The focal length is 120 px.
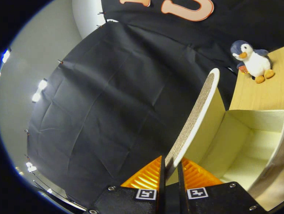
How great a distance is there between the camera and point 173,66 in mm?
883

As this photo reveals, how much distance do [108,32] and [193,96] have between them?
40.92 inches

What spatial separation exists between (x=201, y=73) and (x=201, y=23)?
0.458 meters

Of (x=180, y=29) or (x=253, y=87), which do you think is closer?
(x=253, y=87)

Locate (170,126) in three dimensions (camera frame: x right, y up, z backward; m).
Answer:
(0.189, -0.155, -0.796)

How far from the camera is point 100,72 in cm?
87.9

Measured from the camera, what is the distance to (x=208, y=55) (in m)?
0.749

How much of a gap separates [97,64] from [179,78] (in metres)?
0.679

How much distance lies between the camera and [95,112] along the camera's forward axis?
802 millimetres

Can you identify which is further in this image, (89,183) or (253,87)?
(89,183)

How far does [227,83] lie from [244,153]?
76.7 cm

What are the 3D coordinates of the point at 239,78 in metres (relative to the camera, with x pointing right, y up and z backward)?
(0.541, 0.193, -0.500)

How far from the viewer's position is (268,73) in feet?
0.861

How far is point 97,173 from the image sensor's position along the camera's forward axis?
699mm

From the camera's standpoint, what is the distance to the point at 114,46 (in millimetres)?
938

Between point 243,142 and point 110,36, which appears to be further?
point 110,36

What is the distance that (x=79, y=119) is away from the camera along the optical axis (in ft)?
2.591
